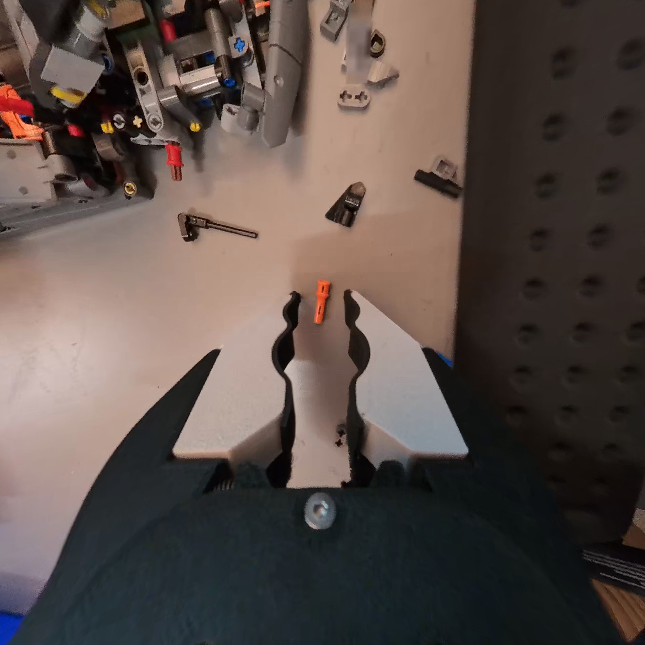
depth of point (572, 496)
about 0.149 meters
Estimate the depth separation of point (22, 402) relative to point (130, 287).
about 0.028 meters
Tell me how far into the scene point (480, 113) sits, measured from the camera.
about 0.120 meters
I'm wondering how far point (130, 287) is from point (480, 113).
about 0.204 meters
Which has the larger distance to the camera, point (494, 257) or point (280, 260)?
point (280, 260)
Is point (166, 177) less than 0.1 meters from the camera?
no
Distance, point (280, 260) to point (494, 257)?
about 0.108 meters
